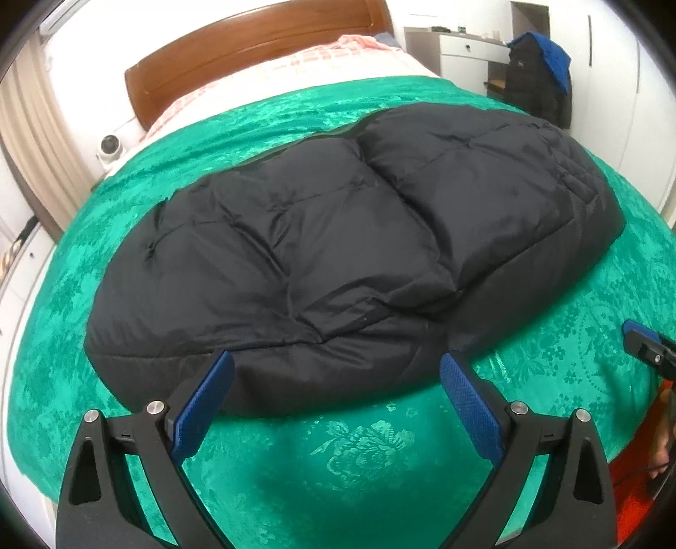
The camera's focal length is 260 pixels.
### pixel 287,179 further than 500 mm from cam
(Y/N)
N

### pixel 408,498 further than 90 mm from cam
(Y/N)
Y

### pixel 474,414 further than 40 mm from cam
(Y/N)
Y

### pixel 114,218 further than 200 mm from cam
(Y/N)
Y

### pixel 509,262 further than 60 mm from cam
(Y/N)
Y

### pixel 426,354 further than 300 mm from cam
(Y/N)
N

